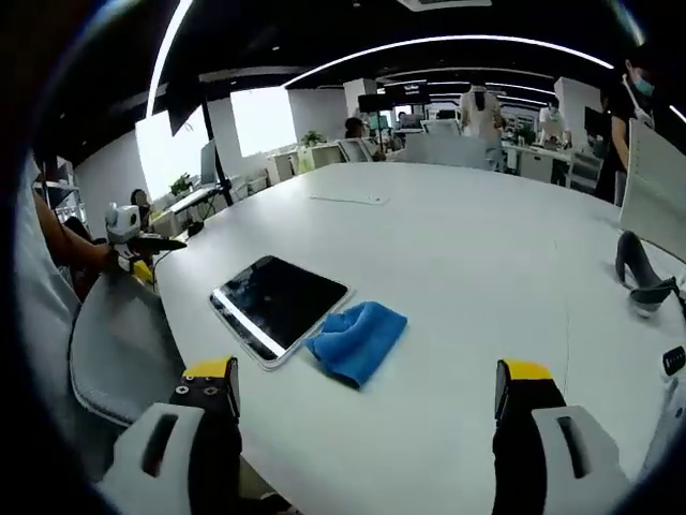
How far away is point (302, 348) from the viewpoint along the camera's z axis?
0.824ft

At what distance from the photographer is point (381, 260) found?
1.262 ft

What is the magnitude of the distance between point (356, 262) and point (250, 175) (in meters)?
4.920

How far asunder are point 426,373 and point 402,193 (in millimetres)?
587

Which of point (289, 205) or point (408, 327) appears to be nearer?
point (408, 327)

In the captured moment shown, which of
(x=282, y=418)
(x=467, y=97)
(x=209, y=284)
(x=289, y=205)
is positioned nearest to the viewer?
(x=282, y=418)

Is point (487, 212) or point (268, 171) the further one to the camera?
point (268, 171)

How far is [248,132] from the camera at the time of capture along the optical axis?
3.882 metres

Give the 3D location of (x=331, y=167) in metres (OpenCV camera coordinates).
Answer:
(-0.146, -0.563, 1.281)

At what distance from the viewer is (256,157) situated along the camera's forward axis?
13.980ft

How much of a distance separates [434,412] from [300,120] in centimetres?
596.1

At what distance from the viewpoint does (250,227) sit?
621mm

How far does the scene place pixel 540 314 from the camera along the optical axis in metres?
0.226

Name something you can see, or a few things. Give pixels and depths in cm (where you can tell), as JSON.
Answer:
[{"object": "mirror", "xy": [280, 299]}, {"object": "cleaning cloth", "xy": [358, 337], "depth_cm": 22.5}, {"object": "table", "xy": [472, 269], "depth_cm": 32.9}]

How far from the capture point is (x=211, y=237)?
623mm

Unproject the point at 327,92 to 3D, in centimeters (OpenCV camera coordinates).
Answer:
(-77.9, -461.4, 489.4)

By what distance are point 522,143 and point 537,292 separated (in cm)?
334.5

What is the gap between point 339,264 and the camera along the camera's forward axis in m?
0.391
